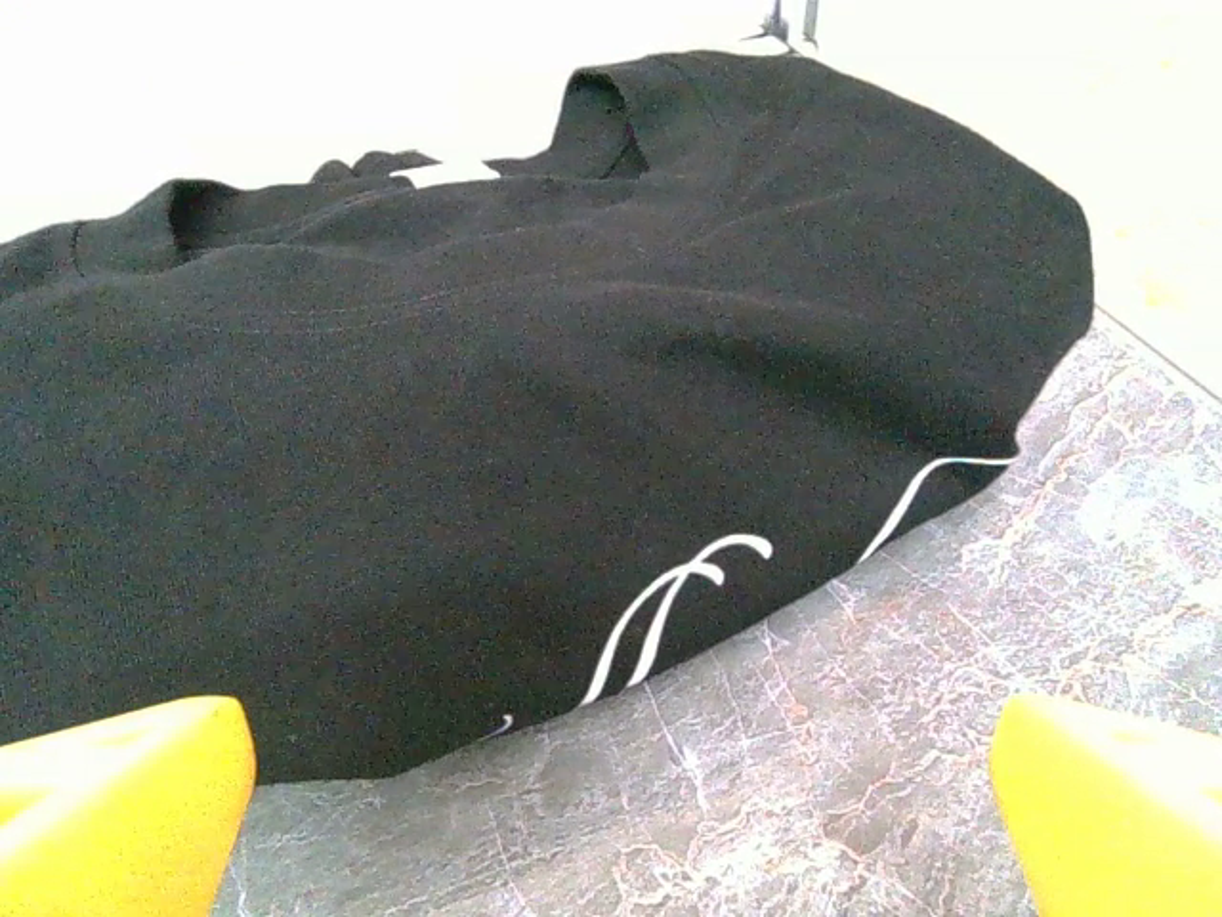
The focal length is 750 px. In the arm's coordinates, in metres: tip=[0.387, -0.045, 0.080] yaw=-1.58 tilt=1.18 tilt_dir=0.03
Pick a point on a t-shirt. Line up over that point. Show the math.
T-shirt: pixel (497, 383)
Where the gripper would land: (653, 862)
Offset right in the image ~ -0.025 m
Offset up in the image ~ 0.072 m
Image right, in the arm's axes = (cos(yaw), sin(yaw)) = (cos(-1.58), sin(-1.58)) = (-0.009, -1.000)
Image up, in the arm's axes = (-sin(yaw), cos(yaw)) = (1.000, -0.009)
Move = offset right * image right + offset up * image up = -0.025 * (-0.009, -1.000) + 0.072 * (1.000, -0.009) = (0.072, 0.024) m
Goal = tip + move = (0.387, -0.045) + (0.072, 0.024) = (0.459, -0.021) m
Distance to move = sqrt(0.072**2 + 0.024**2) = 0.076 m
Lined up before the move (within 0.02 m)? 0.076 >= 0.02, so no
